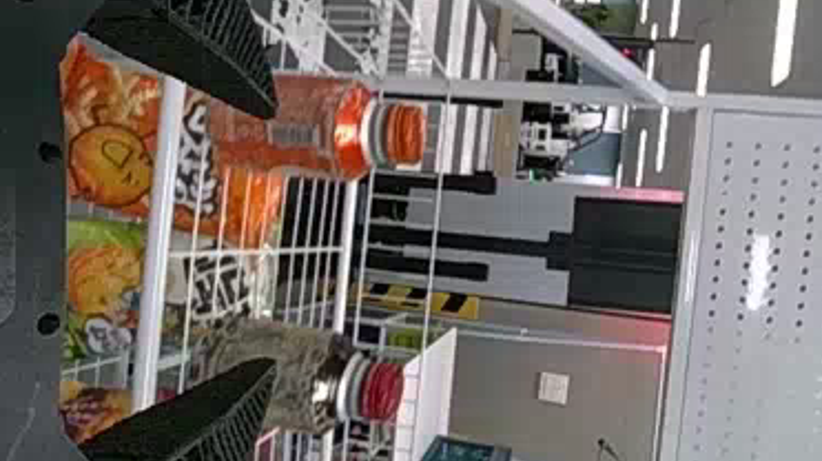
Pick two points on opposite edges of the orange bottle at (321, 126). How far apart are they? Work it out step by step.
True size ≈ 13.4 cm
Opposite edges: (210, 112), (424, 139)
Apparent size = √((424 − 210)² + (139 − 112)²) = 216 px
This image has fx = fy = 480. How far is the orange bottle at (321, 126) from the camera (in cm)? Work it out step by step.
Depth = focal length × true size / apparent size = 480 × 13.4 / 216 = 29.8 cm
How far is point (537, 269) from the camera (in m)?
2.17
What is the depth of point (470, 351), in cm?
220.1
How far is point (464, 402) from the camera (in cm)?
219.1
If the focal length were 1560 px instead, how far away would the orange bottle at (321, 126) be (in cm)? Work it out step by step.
Depth = focal length × true size / apparent size = 1560 × 13.4 / 216 = 96.8 cm
